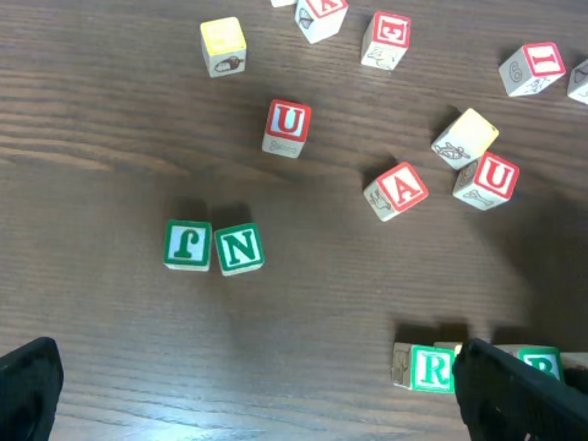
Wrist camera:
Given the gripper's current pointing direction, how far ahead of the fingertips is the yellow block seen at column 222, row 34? 26.6 cm
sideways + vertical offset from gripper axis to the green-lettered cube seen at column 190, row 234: left 4.2 cm; down 5.4 cm
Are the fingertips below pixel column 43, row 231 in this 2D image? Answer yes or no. yes
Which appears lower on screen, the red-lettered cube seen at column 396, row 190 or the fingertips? the fingertips
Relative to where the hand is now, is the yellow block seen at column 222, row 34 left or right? left
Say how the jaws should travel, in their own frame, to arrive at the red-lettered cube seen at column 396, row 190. right 10.3 cm; down 3.4 cm; forward 19.7 cm
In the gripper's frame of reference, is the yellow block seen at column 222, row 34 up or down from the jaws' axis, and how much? up 6.6 cm
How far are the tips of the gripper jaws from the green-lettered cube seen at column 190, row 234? 18.0 cm
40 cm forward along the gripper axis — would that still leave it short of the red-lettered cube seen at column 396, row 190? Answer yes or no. no
